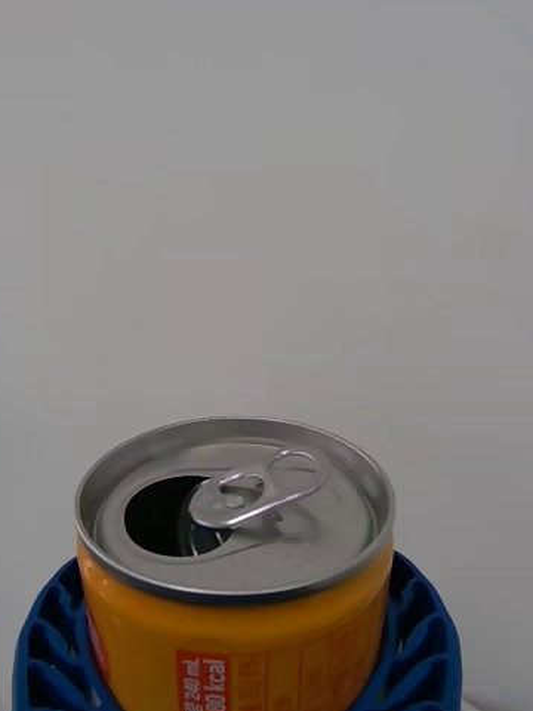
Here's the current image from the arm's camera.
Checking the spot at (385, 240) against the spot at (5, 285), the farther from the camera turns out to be the spot at (5, 285).
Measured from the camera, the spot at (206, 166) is 301 millimeters away.
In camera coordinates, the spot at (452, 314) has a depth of 268 millimeters.
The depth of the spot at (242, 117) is 280 millimeters.
